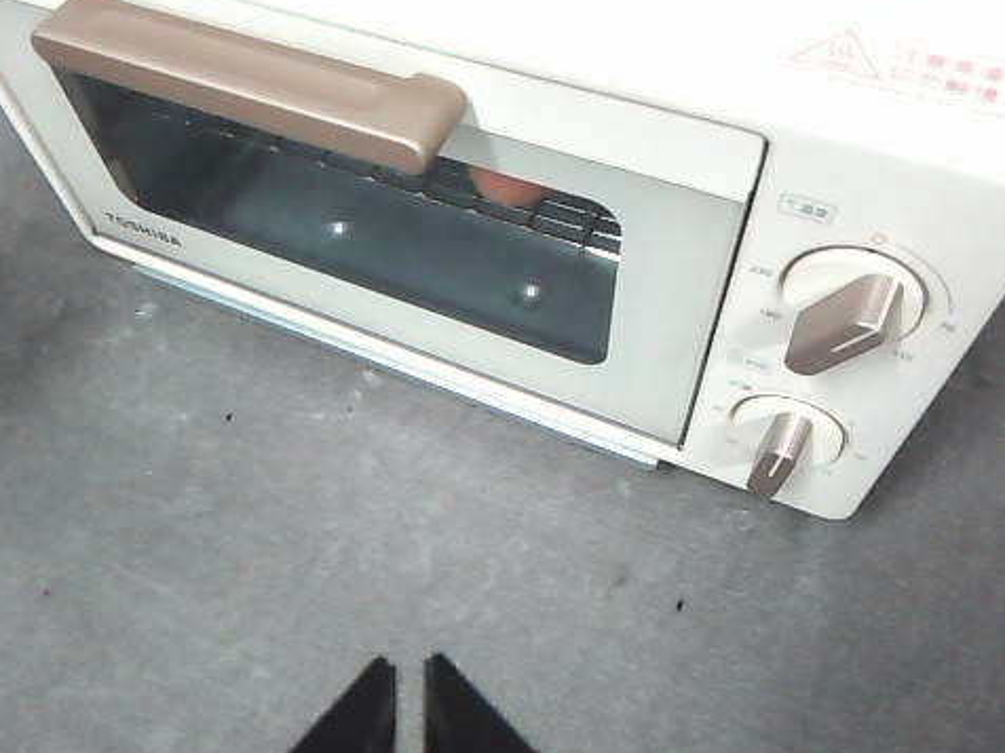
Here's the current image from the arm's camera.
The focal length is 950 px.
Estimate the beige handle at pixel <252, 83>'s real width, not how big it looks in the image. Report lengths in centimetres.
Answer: Roughly 2.5 cm.
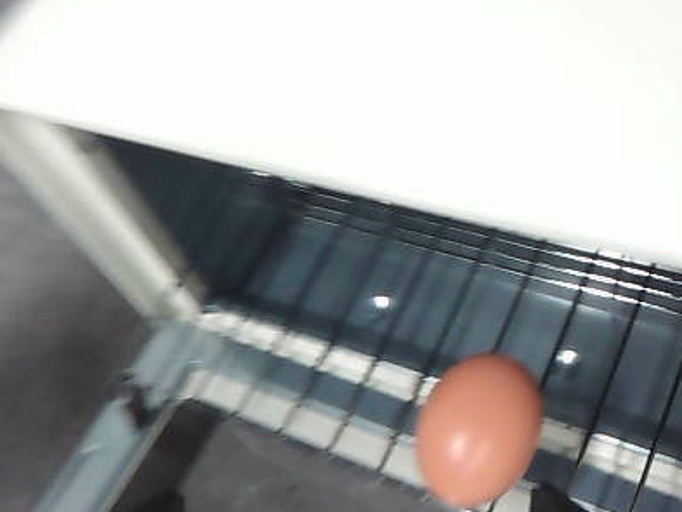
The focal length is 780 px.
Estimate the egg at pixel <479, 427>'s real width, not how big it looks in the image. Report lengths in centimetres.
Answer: Roughly 4.4 cm.
